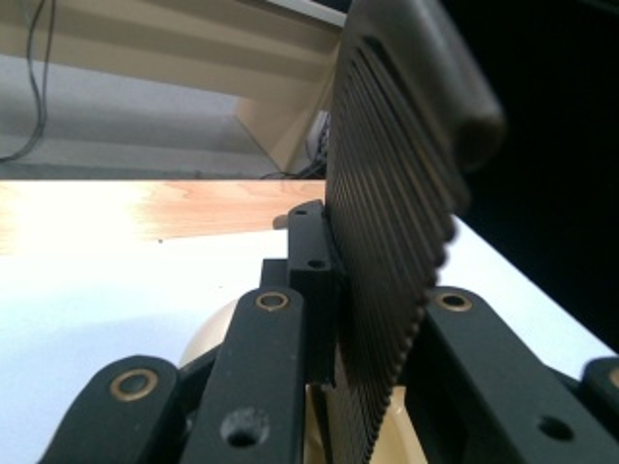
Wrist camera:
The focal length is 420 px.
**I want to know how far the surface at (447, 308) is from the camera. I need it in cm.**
7.5

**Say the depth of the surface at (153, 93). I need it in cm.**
209.8

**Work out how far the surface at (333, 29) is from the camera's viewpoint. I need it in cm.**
163.5

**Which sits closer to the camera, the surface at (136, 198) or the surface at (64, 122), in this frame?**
surface at (136, 198)

